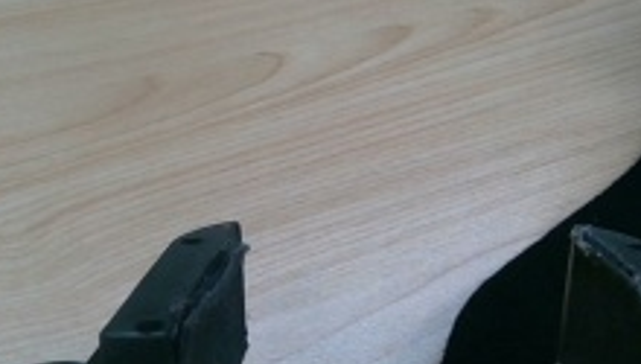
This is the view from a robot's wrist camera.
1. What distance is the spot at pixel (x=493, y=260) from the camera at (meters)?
Around 0.170 m.
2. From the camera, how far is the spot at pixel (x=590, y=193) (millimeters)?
Around 188 mm.
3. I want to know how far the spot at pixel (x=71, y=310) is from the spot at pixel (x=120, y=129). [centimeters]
Around 6.1 cm.
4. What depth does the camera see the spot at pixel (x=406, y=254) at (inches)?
Around 6.6 in.
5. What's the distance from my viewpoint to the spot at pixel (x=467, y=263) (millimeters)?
Around 168 mm.
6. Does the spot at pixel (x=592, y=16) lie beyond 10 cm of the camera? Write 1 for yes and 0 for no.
1
